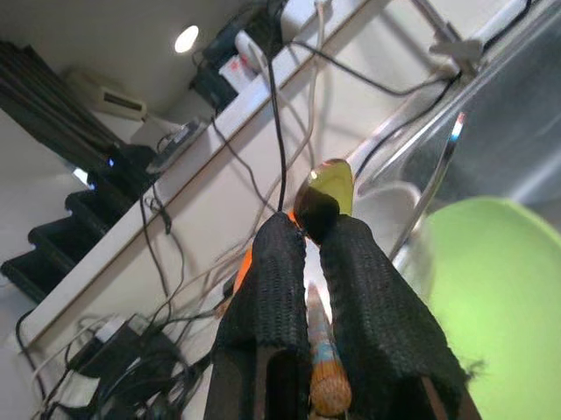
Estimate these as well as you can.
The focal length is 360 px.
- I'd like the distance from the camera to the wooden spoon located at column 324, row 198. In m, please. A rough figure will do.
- 0.10 m
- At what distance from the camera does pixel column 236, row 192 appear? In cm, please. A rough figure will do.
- 63 cm
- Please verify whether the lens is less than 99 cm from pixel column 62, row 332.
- yes
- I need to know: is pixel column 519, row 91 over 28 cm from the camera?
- yes
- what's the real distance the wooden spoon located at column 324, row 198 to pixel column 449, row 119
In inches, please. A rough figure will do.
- 20 in
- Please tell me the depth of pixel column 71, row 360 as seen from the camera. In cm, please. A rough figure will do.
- 59 cm
